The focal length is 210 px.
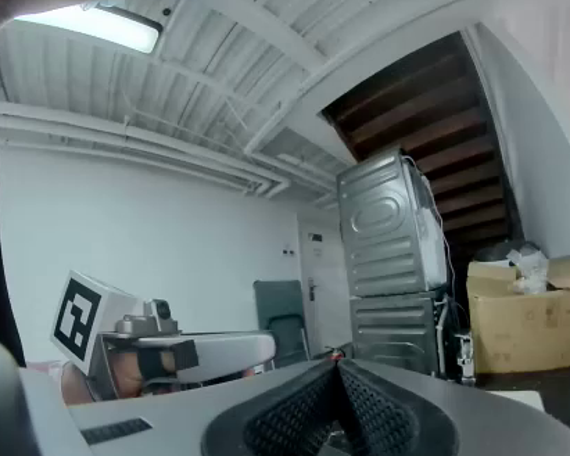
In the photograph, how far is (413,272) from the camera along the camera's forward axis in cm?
87.9

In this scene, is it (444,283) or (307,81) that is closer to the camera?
(444,283)

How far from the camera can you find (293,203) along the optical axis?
310.2 centimetres

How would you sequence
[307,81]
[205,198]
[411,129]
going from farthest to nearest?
[205,198] > [411,129] > [307,81]

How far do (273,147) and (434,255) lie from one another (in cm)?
207.0

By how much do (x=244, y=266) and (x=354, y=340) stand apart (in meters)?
1.618

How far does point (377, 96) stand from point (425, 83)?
397 mm

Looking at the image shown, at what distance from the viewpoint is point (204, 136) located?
2.173 m

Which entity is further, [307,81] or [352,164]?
[352,164]

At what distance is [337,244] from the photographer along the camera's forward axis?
11.035ft

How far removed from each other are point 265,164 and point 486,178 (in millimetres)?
2364

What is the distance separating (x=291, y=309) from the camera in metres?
2.339

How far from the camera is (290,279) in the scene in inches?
106.18

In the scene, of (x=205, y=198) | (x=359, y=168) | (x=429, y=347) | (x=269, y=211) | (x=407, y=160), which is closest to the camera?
(x=429, y=347)

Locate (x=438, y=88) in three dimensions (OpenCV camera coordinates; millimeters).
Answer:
(1134, -1187, 1233)

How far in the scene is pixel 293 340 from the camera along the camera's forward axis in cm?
218.6

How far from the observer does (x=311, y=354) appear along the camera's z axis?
7.788 ft

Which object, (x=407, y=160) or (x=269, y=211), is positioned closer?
(x=407, y=160)

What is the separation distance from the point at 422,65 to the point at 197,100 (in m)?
1.871

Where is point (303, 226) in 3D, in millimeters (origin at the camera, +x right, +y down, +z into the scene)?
(258, -22, 3079)

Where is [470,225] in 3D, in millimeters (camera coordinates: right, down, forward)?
(2039, -86, 1743)

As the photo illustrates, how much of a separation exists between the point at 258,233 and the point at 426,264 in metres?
2.077

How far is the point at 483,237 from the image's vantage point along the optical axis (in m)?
1.713
